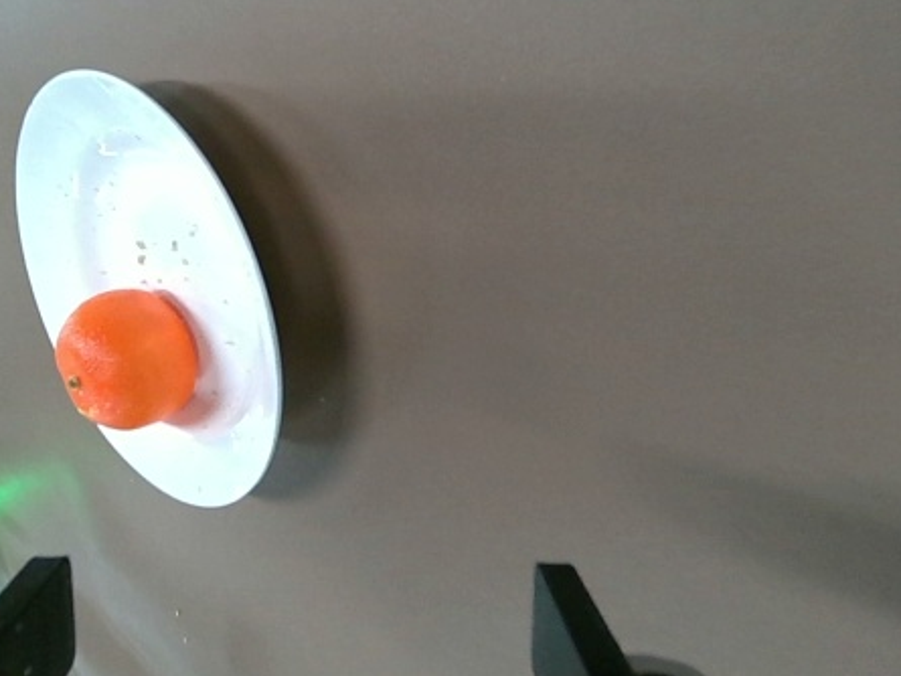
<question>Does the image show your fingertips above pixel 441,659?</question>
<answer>yes</answer>
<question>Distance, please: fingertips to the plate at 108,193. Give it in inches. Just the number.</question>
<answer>12.0</answer>
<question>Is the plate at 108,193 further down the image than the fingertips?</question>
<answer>no</answer>
